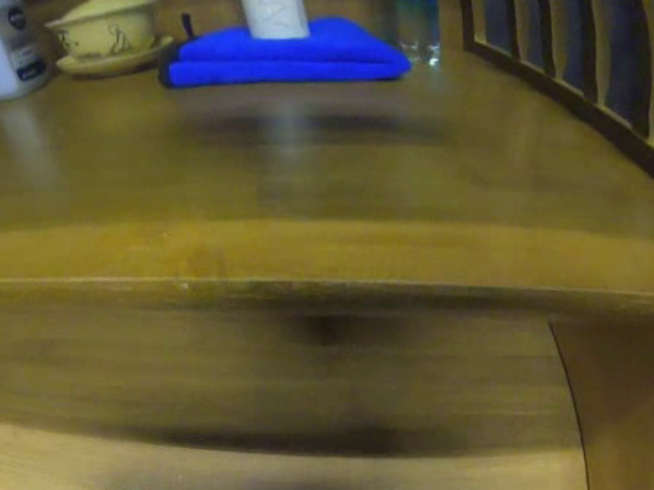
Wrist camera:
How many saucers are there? One
Could you estimate how far the blue cloth at pixel (288, 53) is from the camera in millimetres? Answer in JSON. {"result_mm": 260}
How far is the table at pixel (234, 190) to the spot at (499, 411) in millimetres? Answer in JSON. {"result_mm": 169}
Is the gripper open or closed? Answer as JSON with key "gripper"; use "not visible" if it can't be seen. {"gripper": "not visible"}
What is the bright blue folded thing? A folded cloth or towel
